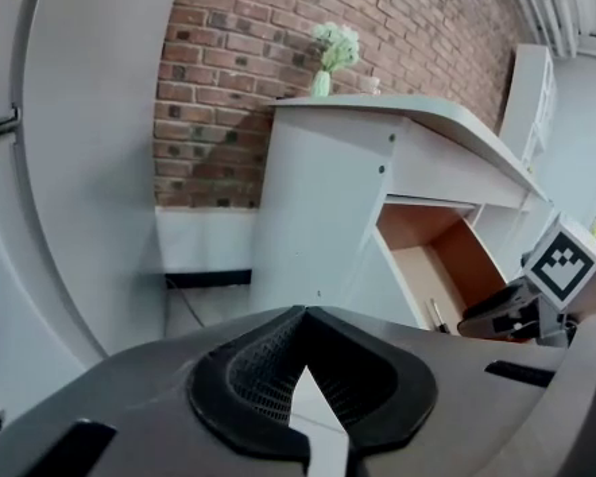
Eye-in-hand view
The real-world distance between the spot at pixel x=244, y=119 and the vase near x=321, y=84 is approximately 10.4 in.
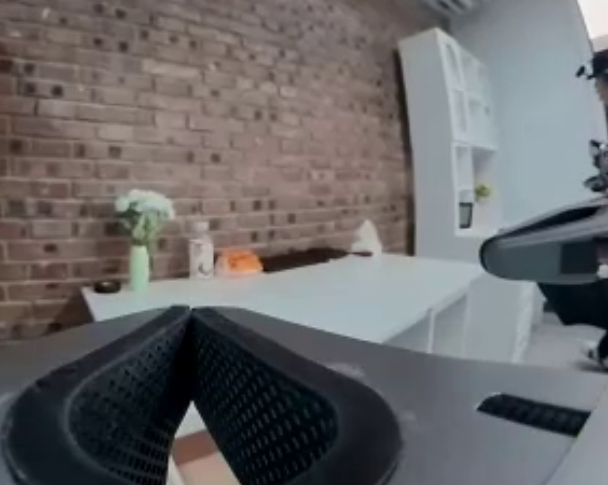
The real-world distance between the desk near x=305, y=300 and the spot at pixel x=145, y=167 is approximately 23.9 in.
